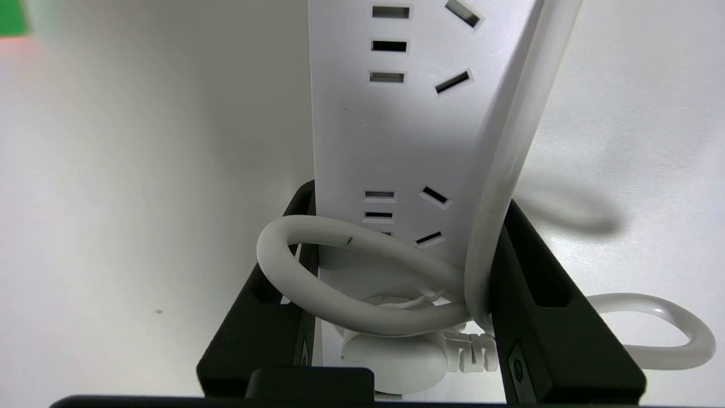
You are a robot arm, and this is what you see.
Prompt: Find the distance between pixel <58, 239> and the camera. Roughly is fine.
Response: The camera sees pixel <58, 239> at a depth of 0.18 m.

Prompt: is pixel <61, 368> more distant from the lens than pixel <79, 246>
Answer yes or no.
Response: Yes.

Prompt: Let me check the distance from pixel <58, 239> to pixel <661, 92>. Roughly is fine.
Response: Pixel <58, 239> and pixel <661, 92> are 0.28 m apart.

Prompt: What's the depth of pixel <131, 38> in this frame? Roughly is fine.
Response: In camera coordinates, pixel <131, 38> has a depth of 0.14 m.

Prompt: Which is closer: pixel <661, 92>, pixel <113, 289>?
Response: Of pixel <661, 92> and pixel <113, 289>, the shallower in depth is pixel <661, 92>.

Prompt: dist pixel <79, 246> to pixel <61, 368>? Roughly is fine.
Response: The direct distance between pixel <79, 246> and pixel <61, 368> works out to 0.09 m.

Prompt: Let me know the depth of pixel <562, 255>. Roughly is fine.
Response: Pixel <562, 255> appears at a camera distance of 0.18 m.

